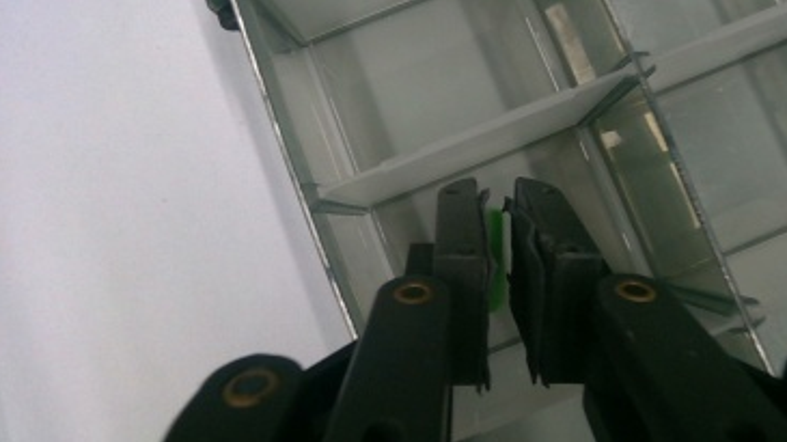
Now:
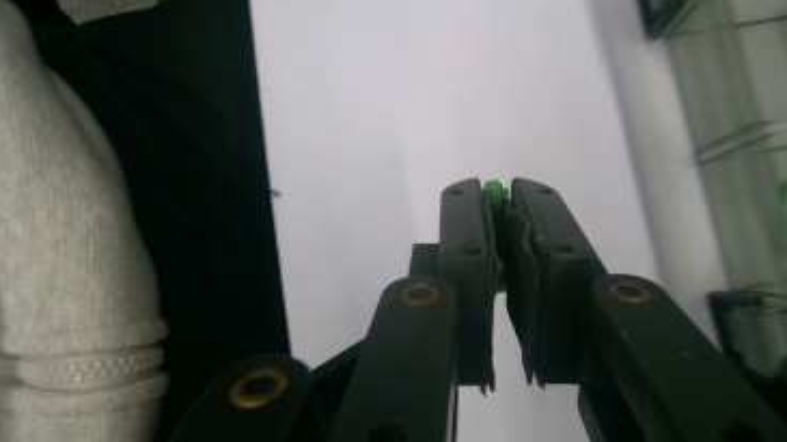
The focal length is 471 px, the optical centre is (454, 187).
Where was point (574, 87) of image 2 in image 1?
[199, 138]
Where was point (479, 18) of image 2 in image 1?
[64, 70]
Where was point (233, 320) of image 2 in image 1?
out of view
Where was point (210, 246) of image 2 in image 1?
out of view
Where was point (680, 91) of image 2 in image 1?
[338, 115]
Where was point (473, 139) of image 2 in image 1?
[76, 235]
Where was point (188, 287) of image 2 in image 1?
out of view
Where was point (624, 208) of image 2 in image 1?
[282, 288]
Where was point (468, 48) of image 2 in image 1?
[55, 114]
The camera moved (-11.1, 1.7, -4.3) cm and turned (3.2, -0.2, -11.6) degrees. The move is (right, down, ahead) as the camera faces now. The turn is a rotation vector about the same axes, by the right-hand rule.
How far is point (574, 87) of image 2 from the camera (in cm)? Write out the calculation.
Match in image 1: (199, 138)
Lens distortion: small
With the camera's turn undone = (199, 138) rotated by (-3.2, 0.2, 11.6) degrees = (215, 115)
Parallax in x = 215 - 574 = -359 px
Pixels from centre = 215 - 454 = -239 px
Depth = (focal length × move right - pixels from centre × move ahead) / parallax = (471 × (-11.1) - (-239) × (-4.3)) / (-359) = (-5228.1 - 1027.7) / (-359) = -6255.8 / (-359) = 17.4 cm
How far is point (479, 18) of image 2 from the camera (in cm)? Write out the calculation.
Match in image 1: (64, 70)
Lens distortion: small
With the camera's turn undone = (64, 70) rotated by (-3.2, 0.2, 11.6) degrees = (101, 24)
Parallax in x = 101 - 479 = -378 px
Pixels from centre = 101 - 454 = -353 px
Depth = (focal length × move right - pixels from centre × move ahead) / parallax = (471 × (-11.1) - (-353) × (-4.3)) / (-378) = (-5228.1 - 1517.9) / (-378) = -6746 / (-378) = 17.8 cm
